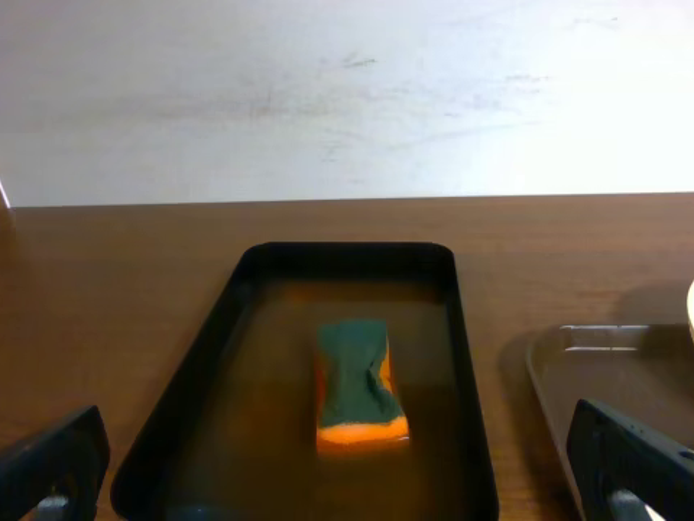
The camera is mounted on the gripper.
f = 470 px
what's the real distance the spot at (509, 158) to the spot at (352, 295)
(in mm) They're about 303 mm apart.
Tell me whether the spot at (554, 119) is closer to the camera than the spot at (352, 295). No.
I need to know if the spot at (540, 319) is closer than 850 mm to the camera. Yes.
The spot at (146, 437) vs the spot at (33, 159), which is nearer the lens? The spot at (146, 437), by the look of it.
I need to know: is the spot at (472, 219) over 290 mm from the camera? Yes.
